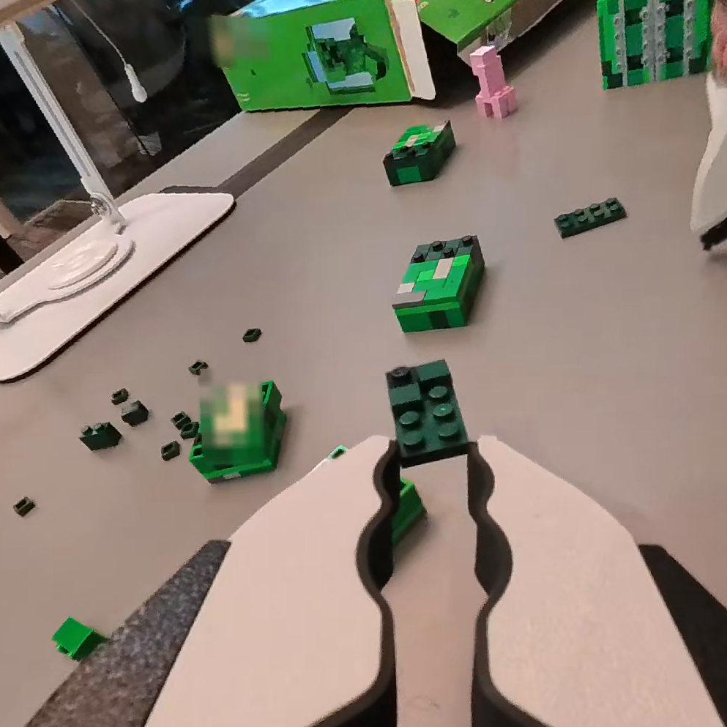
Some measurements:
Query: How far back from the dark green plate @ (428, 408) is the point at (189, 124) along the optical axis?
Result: Roughly 3040 millimeters.
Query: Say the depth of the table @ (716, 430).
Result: Roughly 181 millimeters.
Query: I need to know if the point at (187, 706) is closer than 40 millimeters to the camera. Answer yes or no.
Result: no
